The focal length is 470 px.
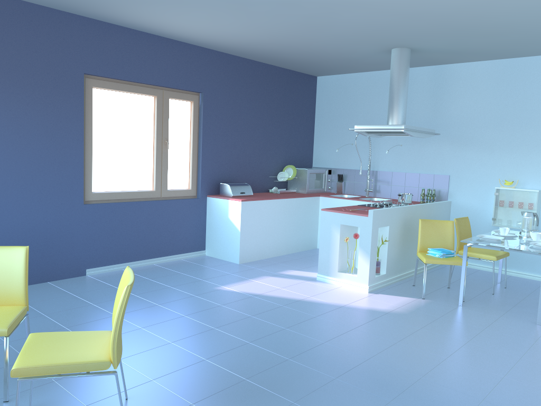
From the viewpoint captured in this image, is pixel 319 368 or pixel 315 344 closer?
pixel 319 368

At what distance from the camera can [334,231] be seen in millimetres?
4744

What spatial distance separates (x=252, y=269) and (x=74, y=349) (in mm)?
3201

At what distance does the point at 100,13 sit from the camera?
4293mm

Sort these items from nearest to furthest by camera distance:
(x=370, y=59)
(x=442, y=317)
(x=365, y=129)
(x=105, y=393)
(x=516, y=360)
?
(x=105, y=393) < (x=516, y=360) < (x=442, y=317) < (x=365, y=129) < (x=370, y=59)

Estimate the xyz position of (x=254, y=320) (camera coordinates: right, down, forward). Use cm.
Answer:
(-12, 91, 363)

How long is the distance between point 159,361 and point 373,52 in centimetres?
414

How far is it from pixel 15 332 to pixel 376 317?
2686mm

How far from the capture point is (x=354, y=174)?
6.81 meters

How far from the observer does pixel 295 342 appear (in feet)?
10.6

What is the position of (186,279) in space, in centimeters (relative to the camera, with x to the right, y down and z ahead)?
(-84, 77, 469)

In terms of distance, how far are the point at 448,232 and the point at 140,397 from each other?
3.44 meters

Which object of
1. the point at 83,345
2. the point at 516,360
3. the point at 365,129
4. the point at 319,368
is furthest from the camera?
the point at 365,129

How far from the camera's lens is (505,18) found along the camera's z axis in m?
3.91

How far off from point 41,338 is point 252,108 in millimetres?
4515

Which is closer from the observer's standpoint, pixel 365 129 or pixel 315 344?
pixel 315 344

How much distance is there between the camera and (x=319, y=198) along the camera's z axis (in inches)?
257

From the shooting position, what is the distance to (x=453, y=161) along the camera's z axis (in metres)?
5.88

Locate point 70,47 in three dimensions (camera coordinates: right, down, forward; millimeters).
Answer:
(-1856, -1439, 4347)

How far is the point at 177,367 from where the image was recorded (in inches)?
110

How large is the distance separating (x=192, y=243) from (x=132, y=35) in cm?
242

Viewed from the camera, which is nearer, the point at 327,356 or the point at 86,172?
the point at 327,356

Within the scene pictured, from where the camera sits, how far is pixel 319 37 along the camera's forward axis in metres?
4.82
